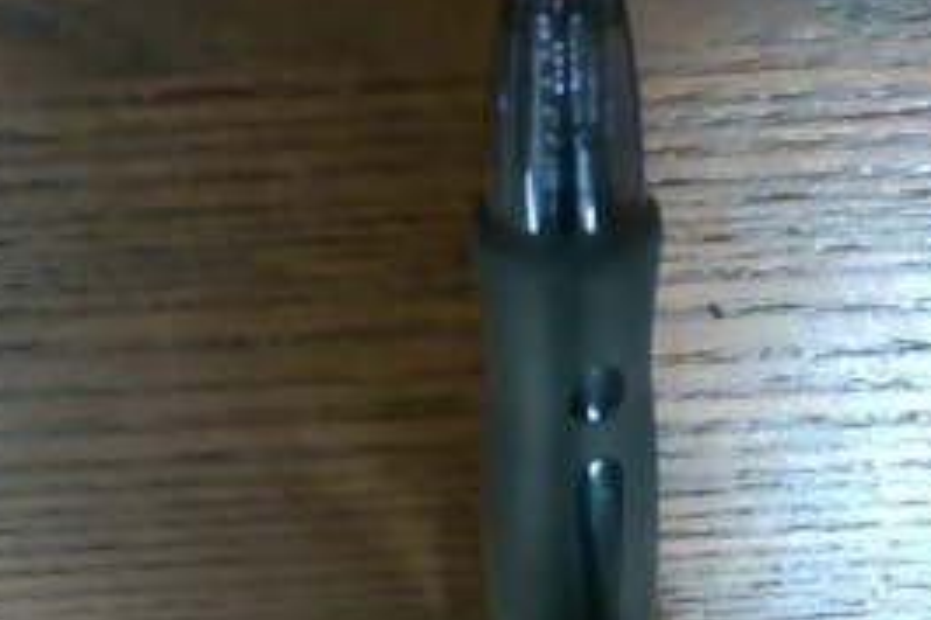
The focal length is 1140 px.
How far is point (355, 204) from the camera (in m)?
0.074
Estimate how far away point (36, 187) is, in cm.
7.2
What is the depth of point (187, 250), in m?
0.075
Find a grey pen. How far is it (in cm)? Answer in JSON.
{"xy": [565, 225], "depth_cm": 6.9}
